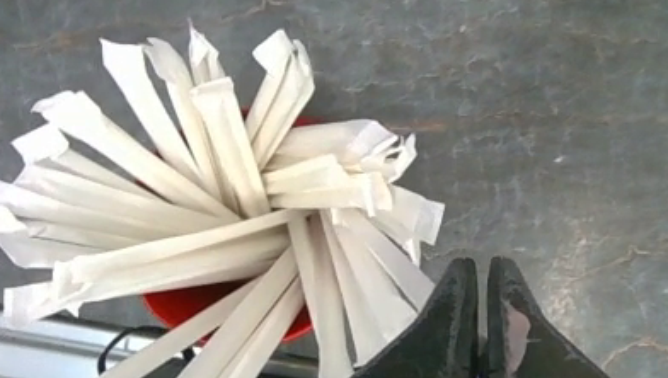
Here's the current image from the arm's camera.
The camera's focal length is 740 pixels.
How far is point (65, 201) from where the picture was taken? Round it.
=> The camera is 31 cm from point (65, 201).
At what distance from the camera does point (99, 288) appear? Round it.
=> I'd say 28 cm.
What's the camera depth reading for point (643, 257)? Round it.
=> It's roughly 48 cm from the lens.
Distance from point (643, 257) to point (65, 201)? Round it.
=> I get 36 cm.
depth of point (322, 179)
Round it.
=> Around 29 cm.
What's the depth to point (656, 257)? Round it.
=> 48 cm.
